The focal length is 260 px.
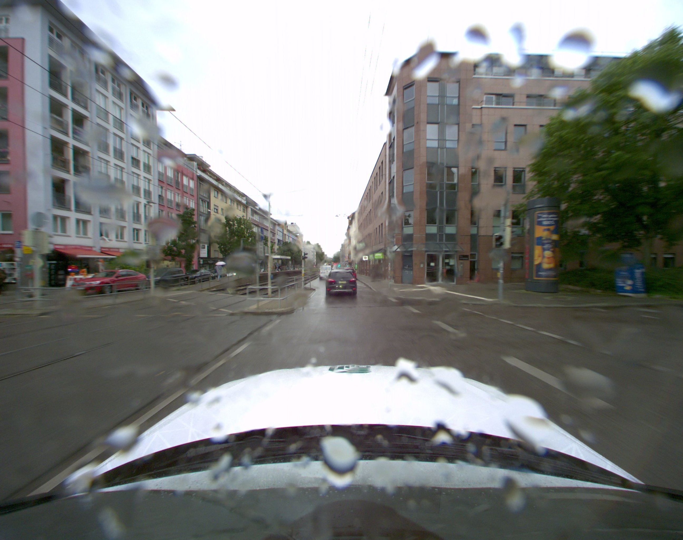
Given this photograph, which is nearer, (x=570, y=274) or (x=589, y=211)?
(x=589, y=211)

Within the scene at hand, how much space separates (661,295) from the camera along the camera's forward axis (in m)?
10.2

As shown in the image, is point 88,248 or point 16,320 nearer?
point 16,320

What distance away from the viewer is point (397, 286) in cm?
1856

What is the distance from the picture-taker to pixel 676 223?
39.1 ft

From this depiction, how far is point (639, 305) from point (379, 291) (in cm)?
1103

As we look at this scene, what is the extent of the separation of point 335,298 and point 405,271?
29.6 ft

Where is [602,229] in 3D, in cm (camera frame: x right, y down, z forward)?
(1360, -205, 1356)

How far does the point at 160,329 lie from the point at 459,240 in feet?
63.8

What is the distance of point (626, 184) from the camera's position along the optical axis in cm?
1261

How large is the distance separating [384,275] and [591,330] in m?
20.6

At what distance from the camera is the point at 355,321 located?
7.42m

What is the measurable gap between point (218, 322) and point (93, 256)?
2123 cm

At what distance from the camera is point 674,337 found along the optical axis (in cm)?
508

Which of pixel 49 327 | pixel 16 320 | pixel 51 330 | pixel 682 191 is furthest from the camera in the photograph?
pixel 682 191

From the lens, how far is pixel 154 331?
21.5 feet

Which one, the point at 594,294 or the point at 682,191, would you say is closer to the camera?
the point at 594,294

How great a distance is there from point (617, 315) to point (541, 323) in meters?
2.81

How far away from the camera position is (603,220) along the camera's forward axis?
13.3 metres

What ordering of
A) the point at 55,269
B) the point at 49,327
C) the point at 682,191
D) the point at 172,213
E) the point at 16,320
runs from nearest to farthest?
the point at 49,327 → the point at 16,320 → the point at 682,191 → the point at 55,269 → the point at 172,213

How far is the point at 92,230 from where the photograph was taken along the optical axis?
74.1ft

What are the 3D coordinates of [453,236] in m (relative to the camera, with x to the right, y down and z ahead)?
(8.42, -2.44, 20.08)

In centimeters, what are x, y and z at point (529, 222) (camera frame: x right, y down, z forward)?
(976, -239, 1361)
